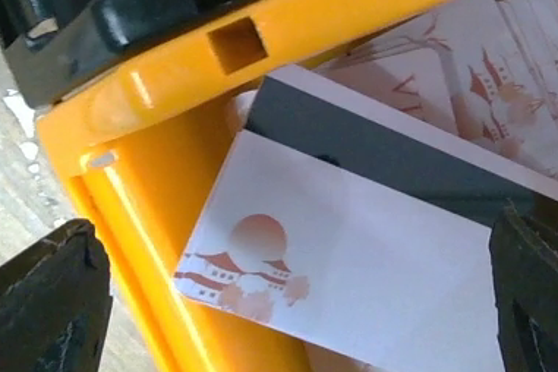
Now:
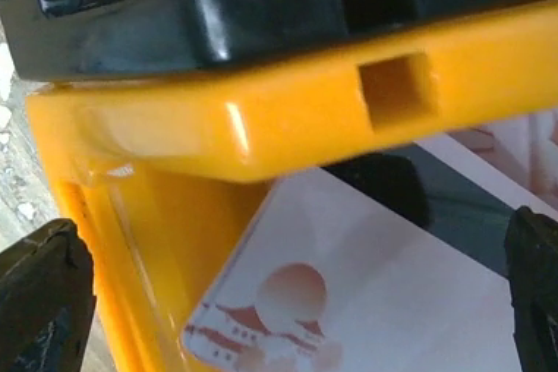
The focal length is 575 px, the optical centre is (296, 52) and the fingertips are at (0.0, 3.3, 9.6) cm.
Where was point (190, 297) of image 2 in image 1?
[176, 250]
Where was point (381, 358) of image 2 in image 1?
[343, 285]
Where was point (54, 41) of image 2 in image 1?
[41, 69]
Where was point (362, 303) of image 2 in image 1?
[317, 241]
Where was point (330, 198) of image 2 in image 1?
[271, 157]
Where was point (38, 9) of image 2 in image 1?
[26, 48]
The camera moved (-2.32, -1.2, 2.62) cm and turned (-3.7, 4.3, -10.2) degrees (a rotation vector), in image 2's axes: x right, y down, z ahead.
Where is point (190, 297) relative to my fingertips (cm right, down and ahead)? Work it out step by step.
Same point in image 1: (176, 250)
Lens distortion: small
With the camera's turn undone = (176, 250) rotated by (3.7, -4.3, 10.2) degrees = (103, 185)
Disparity in y = 185 − 297 = -112 px
Pixels from centre = 185 − 52 = 133 px
Depth = (focal length × move down − pixels from centre × move ahead) / disparity = (575 × (-1.2) − 133 × 2.62) / (-112) = (-690 − 348.46) / (-112) = -1038.46 / (-112) = 9.3 cm
Right of the camera = (x − centre x) × depth / focal length = (190 − 296) × 9.3 / 575 = -1.7 cm
Down from the camera = (y − centre y) × depth / focal length = (297 − 52) × 9.3 / 575 = 4.0 cm
From the fingertips = (right, down, depth) − fingertips = (-1.7, 4.0, 9.3) − (0.0, 3.3, 9.6) = (-1.7, 0.7, -0.3) cm
Is that point where the fingertips would close? yes
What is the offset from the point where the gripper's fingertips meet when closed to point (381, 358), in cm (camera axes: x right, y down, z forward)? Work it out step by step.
Same point in image 1: (343, 285)
Lens distortion: small
With the camera's turn undone = (343, 285) rotated by (3.7, -4.3, 10.2) degrees = (262, 244)
Disparity in x = 262 − 381 = -119 px
Pixels from centre = 262 − 296 = -34 px
Depth = (focal length × move right − pixels from centre × move ahead) / disparity = (575 × (-2.32) − (-34) × 2.62) / (-119) = (-1334 − (-89.08)) / (-119) = -1244.92 / (-119) = 10.5 cm
Right of the camera = (x − centre x) × depth / focal length = (381 − 296) × 10.5 / 575 = 1.6 cm
Down from the camera = (y − centre y) × depth / focal length = (358 − 52) × 10.5 / 575 = 5.6 cm
From the fingertips = (right, down, depth) − fingertips = (1.6, 5.6, 10.5) − (0.0, 3.3, 9.6) = (1.6, 2.3, 0.9) cm
Is that point where the fingertips would close? no
